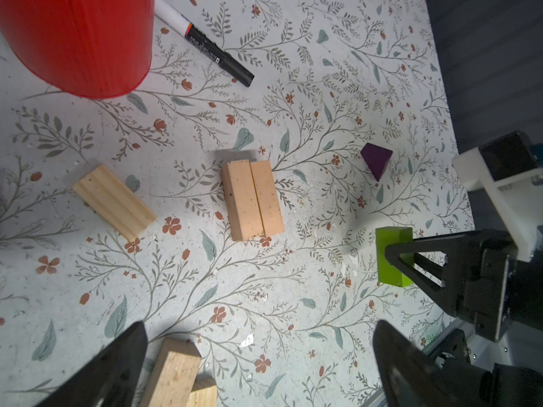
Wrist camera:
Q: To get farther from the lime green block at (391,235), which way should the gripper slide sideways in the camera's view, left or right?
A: left
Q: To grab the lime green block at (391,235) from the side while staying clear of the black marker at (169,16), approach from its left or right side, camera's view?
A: right
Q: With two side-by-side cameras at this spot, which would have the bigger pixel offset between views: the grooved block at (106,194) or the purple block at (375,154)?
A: the grooved block
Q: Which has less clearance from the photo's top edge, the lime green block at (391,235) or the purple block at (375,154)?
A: the purple block
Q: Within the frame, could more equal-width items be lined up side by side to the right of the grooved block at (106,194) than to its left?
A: yes
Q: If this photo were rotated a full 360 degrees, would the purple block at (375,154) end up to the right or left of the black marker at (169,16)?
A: right
